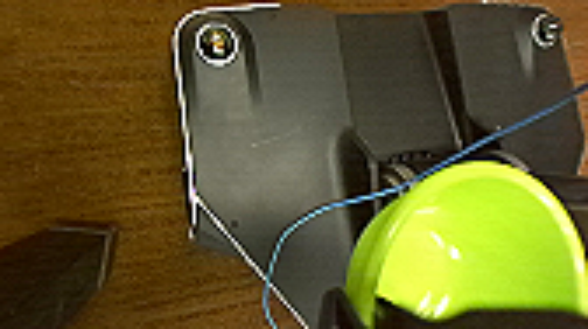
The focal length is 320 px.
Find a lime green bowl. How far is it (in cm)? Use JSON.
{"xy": [470, 246], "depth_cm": 14.9}
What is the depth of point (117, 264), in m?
0.49
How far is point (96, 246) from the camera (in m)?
0.63
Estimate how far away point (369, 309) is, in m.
0.12
